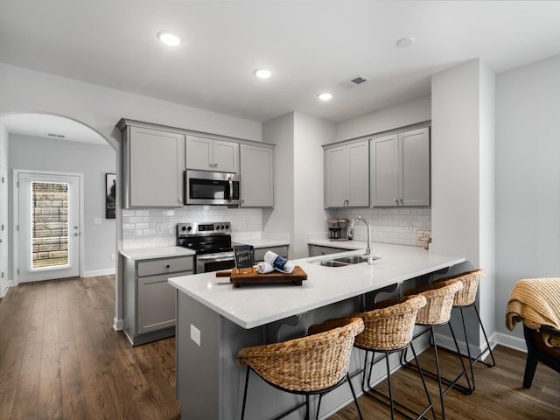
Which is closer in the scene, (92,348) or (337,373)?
(337,373)

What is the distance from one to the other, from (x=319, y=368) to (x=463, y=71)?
297cm

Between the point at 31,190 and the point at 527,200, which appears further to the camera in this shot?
the point at 31,190

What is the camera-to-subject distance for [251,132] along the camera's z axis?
15.3 ft

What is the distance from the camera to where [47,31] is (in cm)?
232

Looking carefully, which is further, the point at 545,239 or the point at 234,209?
the point at 234,209

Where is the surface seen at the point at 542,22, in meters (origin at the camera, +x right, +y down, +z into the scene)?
(1.94, -1.38, 2.23)

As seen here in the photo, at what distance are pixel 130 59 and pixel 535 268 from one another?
165 inches

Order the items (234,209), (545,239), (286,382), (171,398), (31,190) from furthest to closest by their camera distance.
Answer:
(31,190) → (234,209) → (545,239) → (171,398) → (286,382)

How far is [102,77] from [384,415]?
3859mm

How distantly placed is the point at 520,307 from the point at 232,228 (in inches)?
132

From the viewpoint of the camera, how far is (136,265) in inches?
118

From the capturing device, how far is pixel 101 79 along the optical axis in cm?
313

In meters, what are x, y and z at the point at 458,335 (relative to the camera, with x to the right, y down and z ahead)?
(1.73, 1.22, 2.94)

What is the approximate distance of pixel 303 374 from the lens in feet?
4.30

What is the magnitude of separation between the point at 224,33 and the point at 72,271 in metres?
5.89

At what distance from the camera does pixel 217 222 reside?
4.28 m

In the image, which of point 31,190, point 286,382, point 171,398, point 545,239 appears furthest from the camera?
point 31,190

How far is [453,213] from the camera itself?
115 inches

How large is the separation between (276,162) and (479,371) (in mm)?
3310

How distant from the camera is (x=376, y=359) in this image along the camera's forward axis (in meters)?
2.37

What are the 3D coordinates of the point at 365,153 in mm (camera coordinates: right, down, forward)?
(1125, -744, 3984)

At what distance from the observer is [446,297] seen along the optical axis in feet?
6.54
